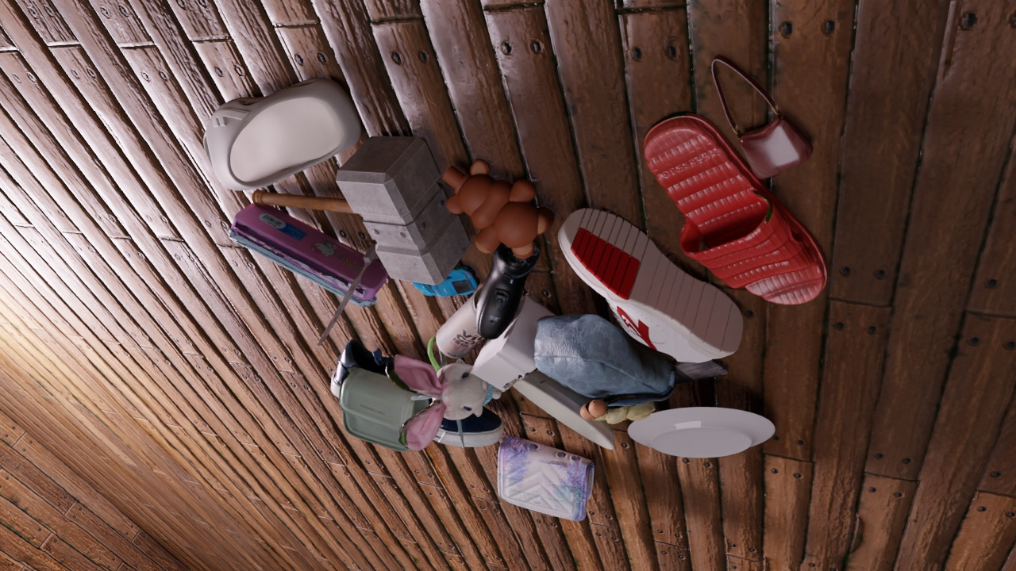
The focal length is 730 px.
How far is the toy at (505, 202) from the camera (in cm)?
81.2
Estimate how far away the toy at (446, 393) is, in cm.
101.6
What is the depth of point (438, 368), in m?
1.07
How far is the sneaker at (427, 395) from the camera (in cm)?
114.6
